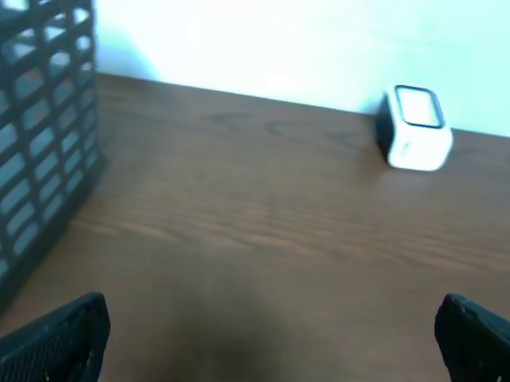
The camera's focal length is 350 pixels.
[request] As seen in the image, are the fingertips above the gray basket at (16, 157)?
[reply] no
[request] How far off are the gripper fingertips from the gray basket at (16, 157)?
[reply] 219 mm
